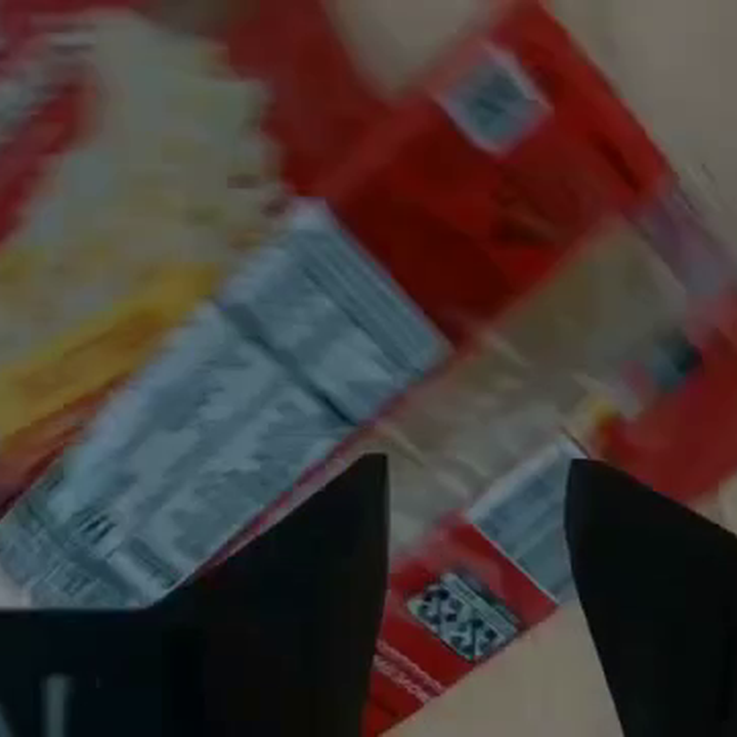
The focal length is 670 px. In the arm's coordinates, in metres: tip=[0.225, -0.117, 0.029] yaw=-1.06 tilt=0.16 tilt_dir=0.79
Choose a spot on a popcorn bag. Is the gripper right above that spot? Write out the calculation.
Popcorn bag: pixel (381, 308)
Where the gripper would land: (482, 425)
Offset right in the image ≈ -0.022 m
Offset up in the image ≈ 0.026 m
Image right, in the arm's axes = (cos(yaw), sin(yaw)) = (cos(-1.06), sin(-1.06)) = (0.489, -0.872)
Image up, in the arm's axes = (-sin(yaw), cos(yaw)) = (0.872, 0.489)
Move = offset right × image right + offset up × image up = -0.022 × (0.489, -0.872) + 0.026 × (0.872, 0.489) = (0.012, 0.032) m
New position = tip + move = (0.225, -0.117) + (0.012, 0.032) = (0.237, -0.085) m
Distance to move = √(0.012² + 0.032²) = 0.034 m
Lined up (within 0.02 m)? 0.034 ≥ 0.02, so no
